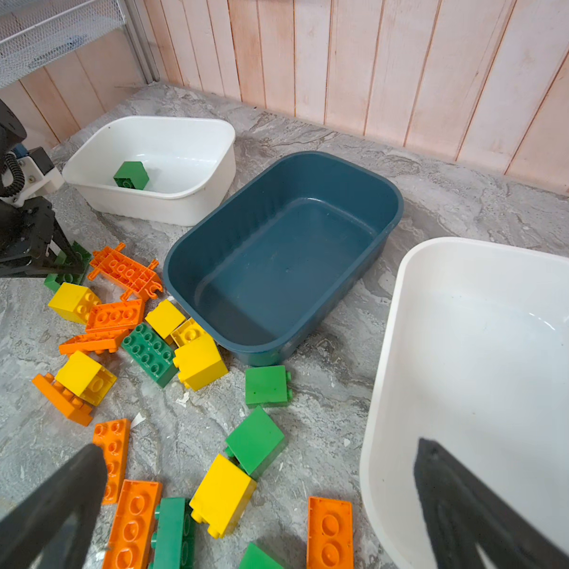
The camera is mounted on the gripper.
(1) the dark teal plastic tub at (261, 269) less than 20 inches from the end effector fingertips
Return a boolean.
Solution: true
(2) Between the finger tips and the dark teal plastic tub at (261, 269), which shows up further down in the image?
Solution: the finger tips
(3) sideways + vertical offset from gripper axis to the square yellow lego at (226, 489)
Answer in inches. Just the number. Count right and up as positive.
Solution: -0.8, -6.0
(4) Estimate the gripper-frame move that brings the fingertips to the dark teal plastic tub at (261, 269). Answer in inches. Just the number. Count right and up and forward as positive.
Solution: 0.4, -3.0, 11.1
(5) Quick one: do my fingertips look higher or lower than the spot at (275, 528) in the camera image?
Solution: higher
